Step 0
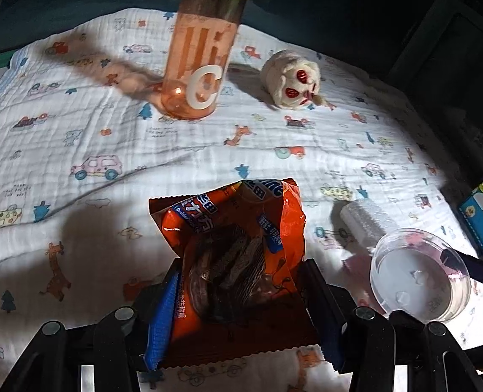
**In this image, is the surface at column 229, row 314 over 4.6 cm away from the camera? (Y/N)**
Y

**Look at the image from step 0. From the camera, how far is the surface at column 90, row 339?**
6.6 cm

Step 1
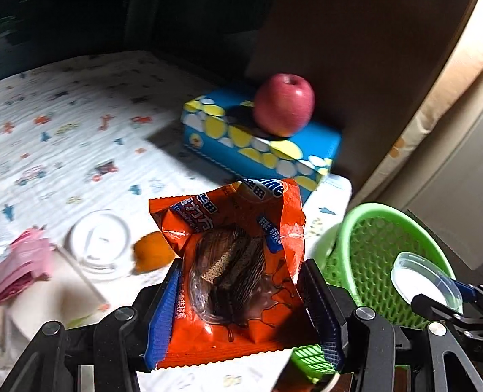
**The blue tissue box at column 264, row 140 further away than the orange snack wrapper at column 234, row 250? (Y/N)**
Y

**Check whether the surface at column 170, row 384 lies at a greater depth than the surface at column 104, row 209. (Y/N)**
N

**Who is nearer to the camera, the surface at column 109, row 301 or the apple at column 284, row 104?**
The surface at column 109, row 301

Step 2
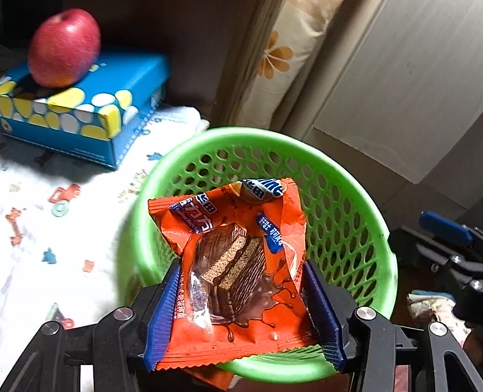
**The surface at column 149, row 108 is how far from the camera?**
31.5 cm

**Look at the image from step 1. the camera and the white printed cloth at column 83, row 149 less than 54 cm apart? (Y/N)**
Y

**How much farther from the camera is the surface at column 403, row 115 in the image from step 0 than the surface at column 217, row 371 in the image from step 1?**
38.2 cm

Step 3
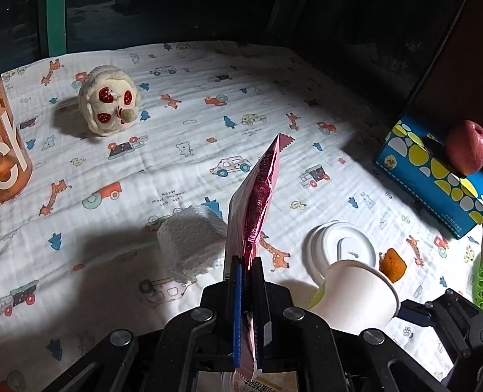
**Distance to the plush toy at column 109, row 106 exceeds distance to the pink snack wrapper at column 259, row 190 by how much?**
14.6 cm

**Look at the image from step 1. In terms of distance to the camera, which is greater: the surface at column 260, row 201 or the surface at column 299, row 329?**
The surface at column 260, row 201

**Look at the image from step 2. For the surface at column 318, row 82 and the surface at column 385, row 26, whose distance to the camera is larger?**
The surface at column 318, row 82

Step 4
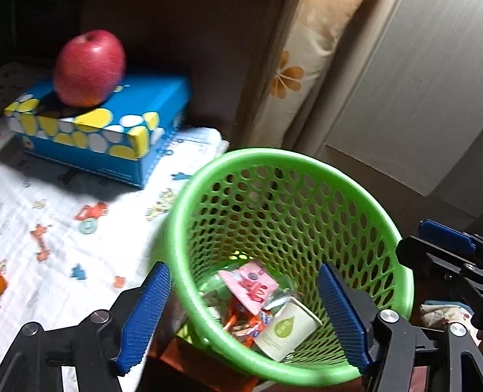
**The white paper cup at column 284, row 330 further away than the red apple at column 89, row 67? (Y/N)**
Y

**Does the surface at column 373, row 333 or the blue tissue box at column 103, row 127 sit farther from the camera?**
The blue tissue box at column 103, row 127

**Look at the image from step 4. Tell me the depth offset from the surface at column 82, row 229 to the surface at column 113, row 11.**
3.7 cm

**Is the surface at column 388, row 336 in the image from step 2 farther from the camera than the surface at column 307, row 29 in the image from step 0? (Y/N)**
N

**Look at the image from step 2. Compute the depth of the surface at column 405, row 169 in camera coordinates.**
60.0 cm

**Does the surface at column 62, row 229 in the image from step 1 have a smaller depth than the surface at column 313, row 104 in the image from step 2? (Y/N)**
Y

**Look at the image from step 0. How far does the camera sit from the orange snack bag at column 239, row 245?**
11.1 cm

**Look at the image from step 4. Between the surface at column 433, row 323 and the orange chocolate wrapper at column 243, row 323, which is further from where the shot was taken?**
The surface at column 433, row 323

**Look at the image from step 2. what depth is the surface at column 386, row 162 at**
60.7 cm

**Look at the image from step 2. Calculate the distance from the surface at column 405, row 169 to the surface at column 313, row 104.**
30.3 cm

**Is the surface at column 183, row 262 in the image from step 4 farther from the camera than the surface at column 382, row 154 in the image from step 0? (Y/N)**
N

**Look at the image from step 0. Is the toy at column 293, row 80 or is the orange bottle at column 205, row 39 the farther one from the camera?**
The toy

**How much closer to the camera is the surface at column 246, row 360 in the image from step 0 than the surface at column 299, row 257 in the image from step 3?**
9.4 cm

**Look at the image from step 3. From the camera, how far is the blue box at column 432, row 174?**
32.2 cm

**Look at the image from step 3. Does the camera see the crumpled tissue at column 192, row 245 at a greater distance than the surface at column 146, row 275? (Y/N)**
N

